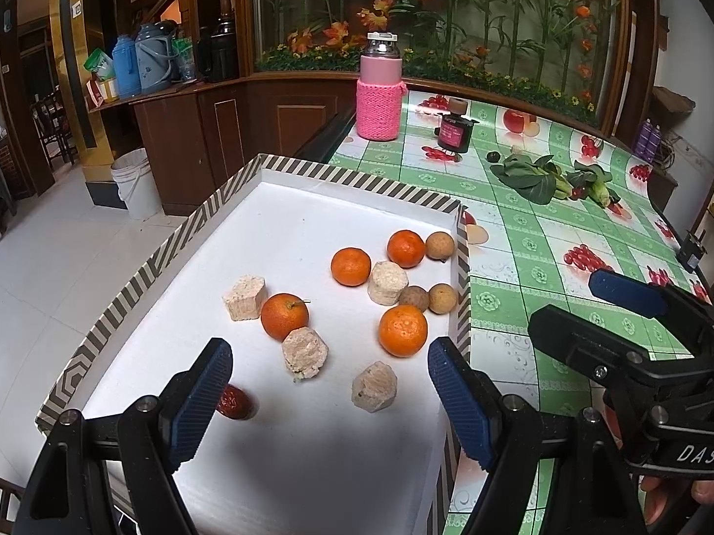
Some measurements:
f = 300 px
estimated width of the orange located at [402, 325] = 0.03m
more distant of the red date located at [233, 405] / the white bucket = the white bucket
